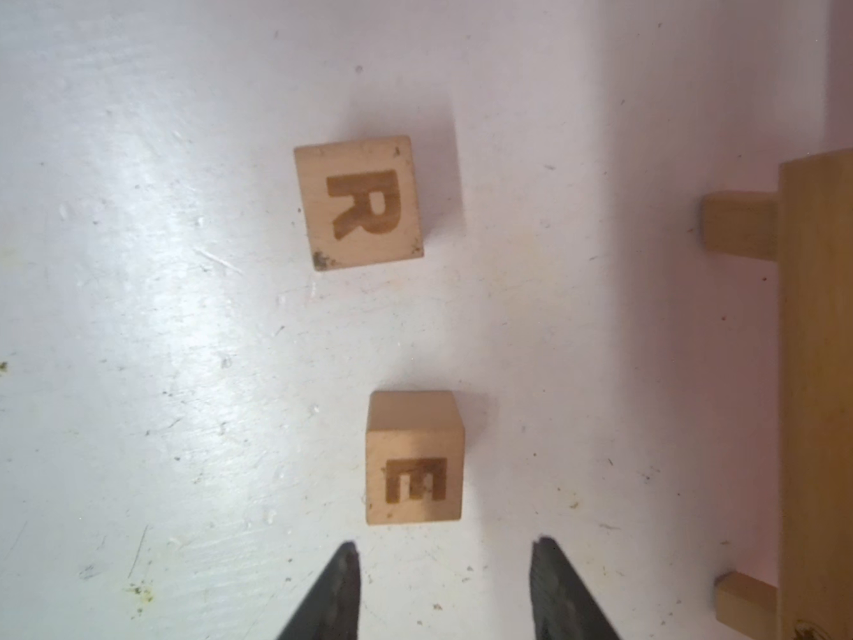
I need to line up with the wooden stand @ 813,226. How far sideways (millimetres)?
right by 94
how far away is the wooden stand @ 813,226 from the camera in this shot
Use millimetres. Number only.
113
To aim straight at the wooden stand @ 813,226, how far up or down in the tool frame should the gripper travel (millimetres)?
up by 58
